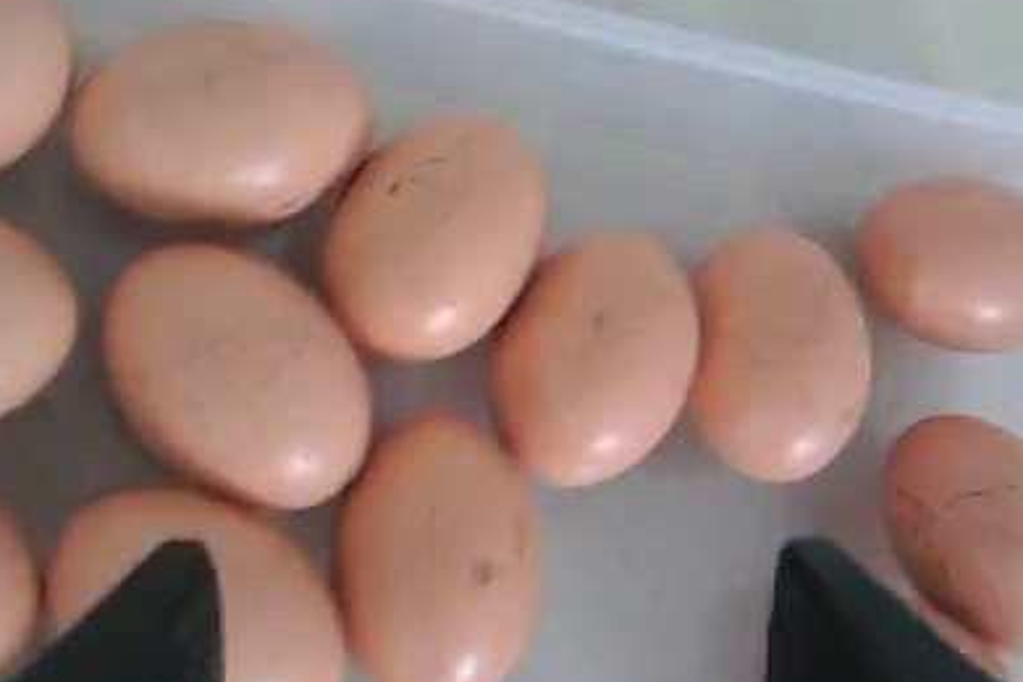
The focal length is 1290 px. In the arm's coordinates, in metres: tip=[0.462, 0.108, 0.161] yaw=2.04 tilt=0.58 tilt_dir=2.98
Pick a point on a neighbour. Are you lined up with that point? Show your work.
Neighbour: at (271, 604)
Going straight down, the gripper lands at: (265, 524)
Gap right in the picture ≈ 0.001 m
Gap up in the picture ≈ -0.013 m
Picture right, in the arm's axes = (cos(yaw), sin(yaw)) = (cos(2.04), sin(2.04)) = (-0.452, 0.892)
Picture up, in the arm's axes = (-sin(yaw), cos(yaw)) = (-0.892, -0.452)
Move = gap right × picture right + gap up × picture up = 0.001 × (-0.452, 0.892) + (-0.013) × (-0.892, -0.452) = (0.011, 0.007) m
Target = tip + move = (0.462, 0.108) + (0.011, 0.007) = (0.473, 0.115) m
Length of the move = √(0.011² + 0.007²) = 0.013 m
Lined up (within 0.02 m)? 0.013 < 0.02, so yes
